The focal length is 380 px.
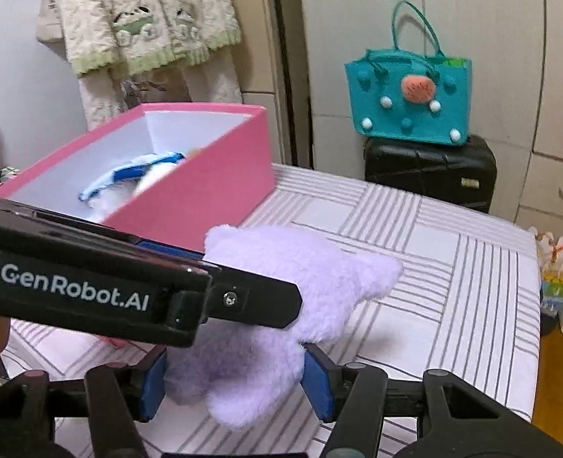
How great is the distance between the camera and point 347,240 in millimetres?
376

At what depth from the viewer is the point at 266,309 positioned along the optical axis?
0.13 m

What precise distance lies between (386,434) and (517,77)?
39.08 inches

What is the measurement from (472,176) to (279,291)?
841mm

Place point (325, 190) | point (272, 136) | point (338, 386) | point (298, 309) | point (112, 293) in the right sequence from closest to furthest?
point (112, 293)
point (338, 386)
point (298, 309)
point (325, 190)
point (272, 136)

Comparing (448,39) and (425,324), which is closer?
(425,324)

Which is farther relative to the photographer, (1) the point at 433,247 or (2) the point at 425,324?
(1) the point at 433,247

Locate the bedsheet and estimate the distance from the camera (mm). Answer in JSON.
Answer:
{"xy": [440, 279], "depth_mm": 322}

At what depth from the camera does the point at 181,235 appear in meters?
0.32

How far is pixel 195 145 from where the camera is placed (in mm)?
474

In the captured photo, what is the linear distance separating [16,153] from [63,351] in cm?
130.0

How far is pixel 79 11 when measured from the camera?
71.9 centimetres

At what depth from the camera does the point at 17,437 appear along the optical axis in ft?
0.17

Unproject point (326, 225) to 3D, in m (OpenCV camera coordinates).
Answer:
(0.048, -0.004, 0.398)

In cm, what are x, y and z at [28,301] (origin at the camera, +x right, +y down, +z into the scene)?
(-5.1, 1.4, 6.2)

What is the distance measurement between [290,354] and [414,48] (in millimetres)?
991

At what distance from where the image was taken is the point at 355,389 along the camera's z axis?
0.292 ft

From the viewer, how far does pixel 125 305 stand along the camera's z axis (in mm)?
76
